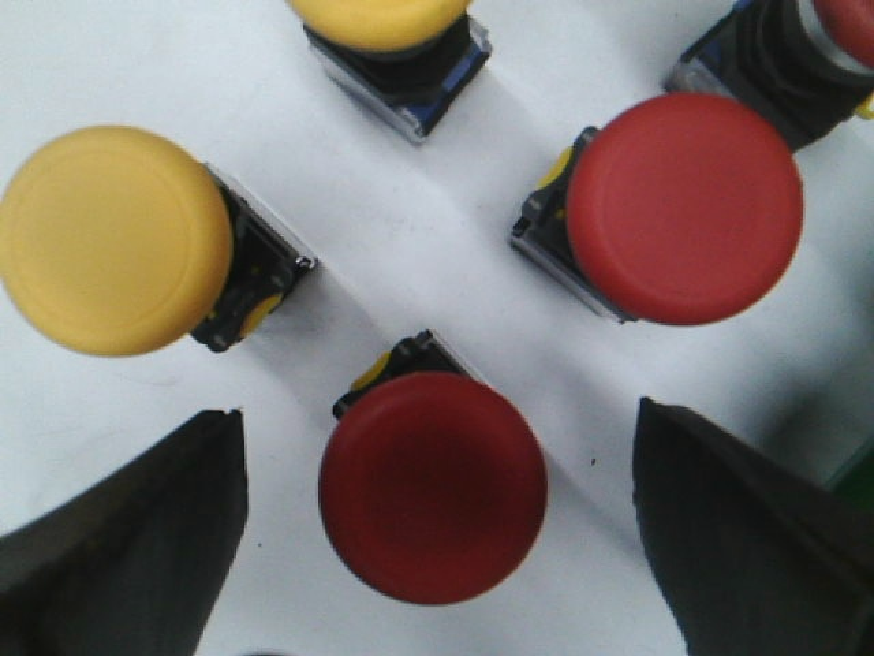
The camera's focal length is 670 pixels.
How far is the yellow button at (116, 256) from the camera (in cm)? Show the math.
Real size ≈ 3.7 cm
Edges: (116, 127), (116, 354)
Size in the image = 354 - 127 = 227 px
Distance = focal length * real size / size in the image = 670 * 3.7 / 227 = 10.9 cm
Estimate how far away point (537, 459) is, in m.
0.111
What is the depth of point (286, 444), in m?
0.184
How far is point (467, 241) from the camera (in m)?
0.183
